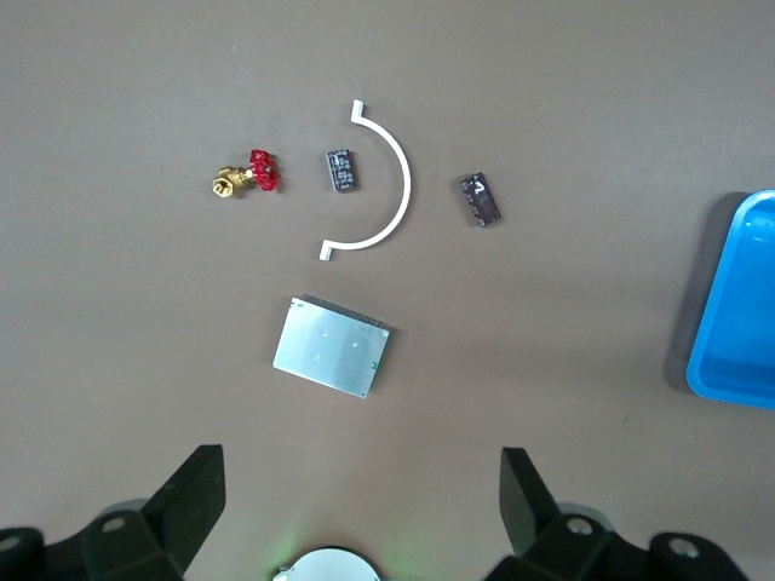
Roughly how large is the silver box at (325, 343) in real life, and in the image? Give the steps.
True size: about 13.1 cm
Endpoints: (283, 328), (379, 362)
Apparent size = sqrt((379 - 283)^2 + (362 - 328)^2) = 102 px
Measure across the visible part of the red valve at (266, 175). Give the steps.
True size: about 4.9 cm
Endpoints: (256, 150), (272, 189)
Apparent size = sqrt((272 - 256)^2 + (189 - 150)^2) = 42 px
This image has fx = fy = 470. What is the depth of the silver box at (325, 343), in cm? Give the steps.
Depth = focal length * true size / apparent size = 470 * 13.1 / 102 = 60.4 cm
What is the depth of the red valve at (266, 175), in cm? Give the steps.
Depth = focal length * true size / apparent size = 470 * 4.9 / 42 = 54.8 cm
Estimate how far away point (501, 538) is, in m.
0.682
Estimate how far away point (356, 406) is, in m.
0.655
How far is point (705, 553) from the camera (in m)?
0.093
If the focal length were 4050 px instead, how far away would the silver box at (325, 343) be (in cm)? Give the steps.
Depth = focal length * true size / apparent size = 4050 * 13.1 / 102 = 520.1 cm
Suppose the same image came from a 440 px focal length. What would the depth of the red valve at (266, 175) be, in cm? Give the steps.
Depth = focal length * true size / apparent size = 440 * 4.9 / 42 = 51.3 cm
